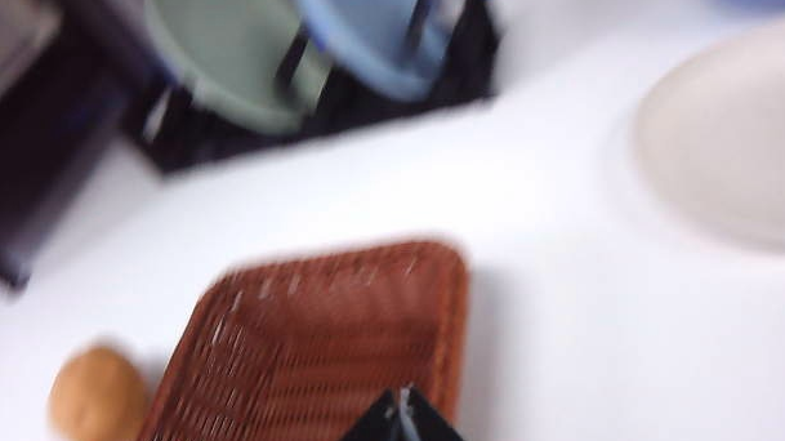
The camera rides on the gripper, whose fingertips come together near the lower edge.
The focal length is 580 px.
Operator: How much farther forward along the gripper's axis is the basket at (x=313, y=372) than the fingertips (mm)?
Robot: 241 mm
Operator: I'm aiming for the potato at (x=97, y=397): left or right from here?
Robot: left
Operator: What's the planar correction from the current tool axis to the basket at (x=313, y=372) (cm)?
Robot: 5.9 cm left, 12.0 cm down
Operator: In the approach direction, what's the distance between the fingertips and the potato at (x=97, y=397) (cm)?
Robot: 22.8 cm
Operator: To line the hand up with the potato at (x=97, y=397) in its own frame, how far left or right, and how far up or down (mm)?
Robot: 200 mm left, 131 mm down
